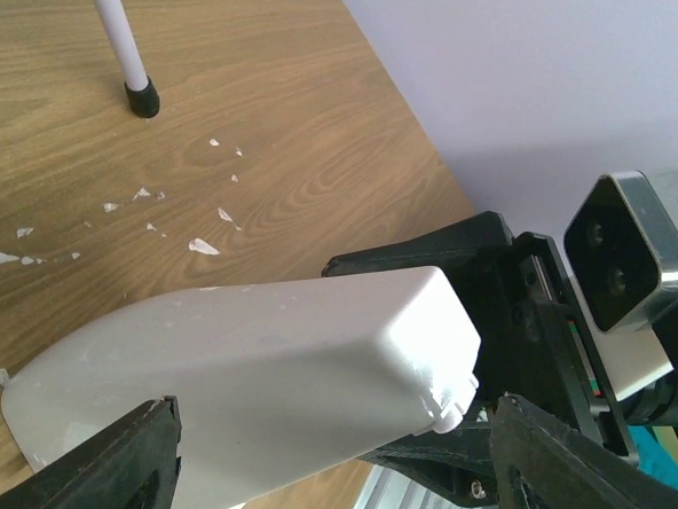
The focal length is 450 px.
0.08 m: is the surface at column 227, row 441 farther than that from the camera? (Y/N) Y
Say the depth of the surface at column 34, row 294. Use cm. 22.3
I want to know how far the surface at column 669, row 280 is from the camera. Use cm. 11.9
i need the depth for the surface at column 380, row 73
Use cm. 59.1
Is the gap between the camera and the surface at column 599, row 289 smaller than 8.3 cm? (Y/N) N
